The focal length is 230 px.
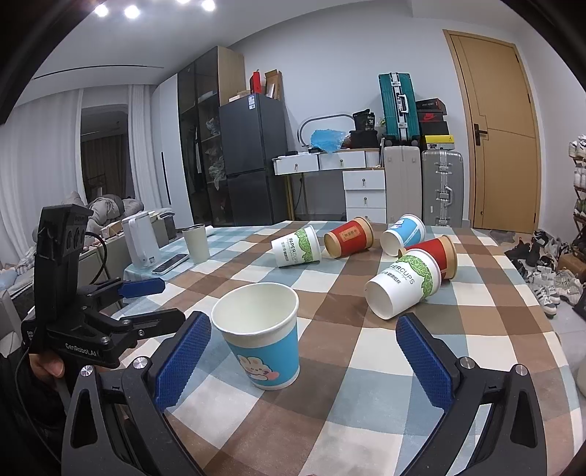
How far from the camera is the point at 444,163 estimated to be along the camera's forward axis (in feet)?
4.470

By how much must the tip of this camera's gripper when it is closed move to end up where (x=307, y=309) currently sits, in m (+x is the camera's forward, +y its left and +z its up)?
(0.176, -0.004, -0.041)

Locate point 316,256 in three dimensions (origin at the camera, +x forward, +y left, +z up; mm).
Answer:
(424, -26, -5)

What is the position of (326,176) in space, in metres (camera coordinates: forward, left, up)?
(2.225, -0.244, 0.795)

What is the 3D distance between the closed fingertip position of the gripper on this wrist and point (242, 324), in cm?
9.7

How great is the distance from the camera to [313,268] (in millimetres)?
422

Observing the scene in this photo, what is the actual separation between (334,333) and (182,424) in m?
0.197

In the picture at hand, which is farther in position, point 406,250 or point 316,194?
point 316,194

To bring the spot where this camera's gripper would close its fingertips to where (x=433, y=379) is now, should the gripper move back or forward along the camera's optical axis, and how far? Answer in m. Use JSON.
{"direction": "back", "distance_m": 0.064}

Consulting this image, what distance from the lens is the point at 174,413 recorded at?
149 mm

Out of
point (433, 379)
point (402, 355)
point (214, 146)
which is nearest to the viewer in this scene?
point (433, 379)

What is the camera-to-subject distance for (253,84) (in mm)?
1938

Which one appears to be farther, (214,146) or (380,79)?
(214,146)

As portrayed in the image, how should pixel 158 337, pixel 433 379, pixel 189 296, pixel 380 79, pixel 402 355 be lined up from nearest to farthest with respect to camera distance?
pixel 433 379 < pixel 402 355 < pixel 158 337 < pixel 189 296 < pixel 380 79

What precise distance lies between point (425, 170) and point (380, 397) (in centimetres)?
175.6

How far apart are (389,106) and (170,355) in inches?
77.76

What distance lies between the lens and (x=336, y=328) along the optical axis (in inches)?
10.24

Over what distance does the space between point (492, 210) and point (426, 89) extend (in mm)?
1382

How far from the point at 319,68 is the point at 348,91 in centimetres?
44.7

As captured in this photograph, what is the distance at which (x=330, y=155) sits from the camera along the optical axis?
1739 mm

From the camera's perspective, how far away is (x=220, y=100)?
6.254ft

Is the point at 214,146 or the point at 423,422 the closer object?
the point at 423,422

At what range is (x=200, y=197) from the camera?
2.595 m

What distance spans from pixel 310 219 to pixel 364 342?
2.309m

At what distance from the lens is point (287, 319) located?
0.509 ft

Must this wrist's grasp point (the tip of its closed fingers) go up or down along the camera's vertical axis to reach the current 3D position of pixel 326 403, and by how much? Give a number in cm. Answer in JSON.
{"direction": "down", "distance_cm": 9.5}

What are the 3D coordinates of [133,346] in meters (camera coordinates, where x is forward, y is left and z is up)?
(0.115, 0.120, -0.066)
